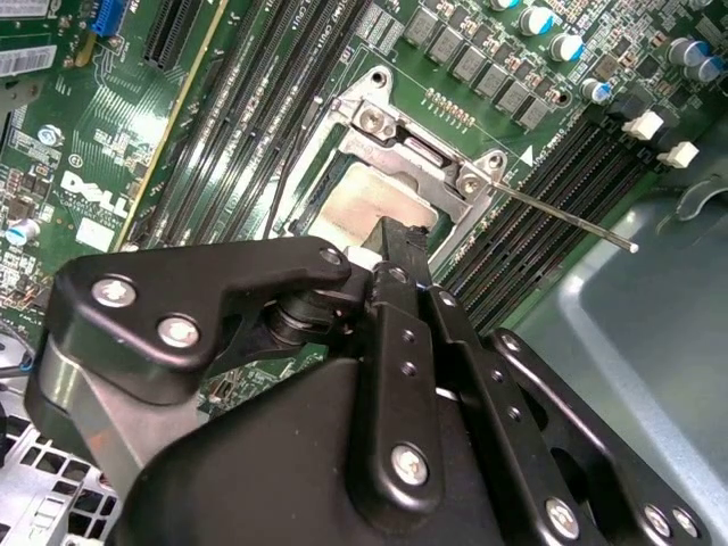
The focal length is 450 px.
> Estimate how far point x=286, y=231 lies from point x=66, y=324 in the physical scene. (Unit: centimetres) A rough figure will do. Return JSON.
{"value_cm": 12}
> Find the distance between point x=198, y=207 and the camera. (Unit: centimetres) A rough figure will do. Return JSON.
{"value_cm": 18}
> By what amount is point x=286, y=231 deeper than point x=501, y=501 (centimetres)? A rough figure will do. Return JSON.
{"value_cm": 11}
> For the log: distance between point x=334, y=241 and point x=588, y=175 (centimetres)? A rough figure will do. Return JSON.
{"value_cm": 11}
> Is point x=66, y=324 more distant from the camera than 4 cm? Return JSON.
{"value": true}
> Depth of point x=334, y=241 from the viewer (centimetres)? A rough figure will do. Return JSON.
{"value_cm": 18}
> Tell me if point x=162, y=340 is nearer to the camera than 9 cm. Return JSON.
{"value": true}
